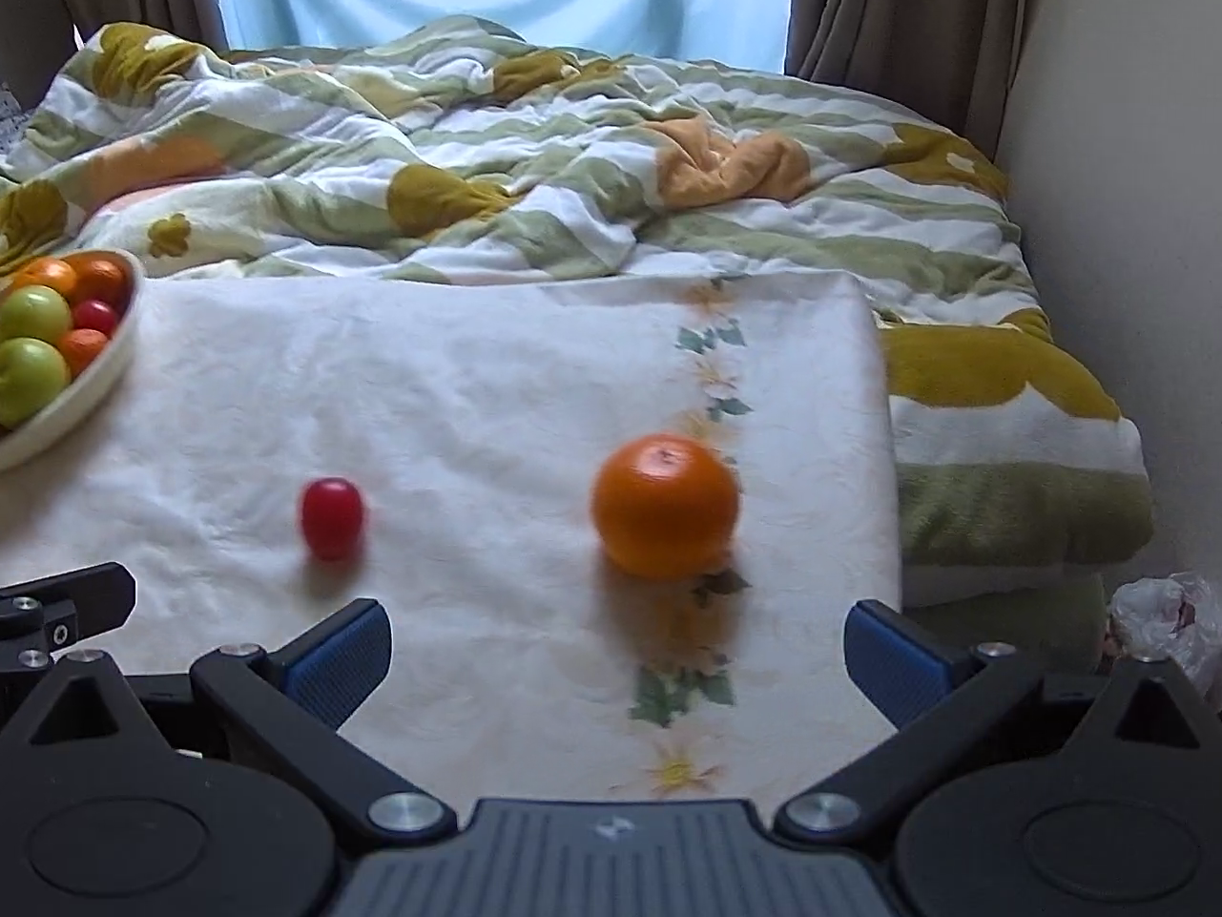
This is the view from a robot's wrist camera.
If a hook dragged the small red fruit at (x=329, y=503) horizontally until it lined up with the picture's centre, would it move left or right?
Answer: right
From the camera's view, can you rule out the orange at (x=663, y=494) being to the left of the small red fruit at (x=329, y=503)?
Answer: yes
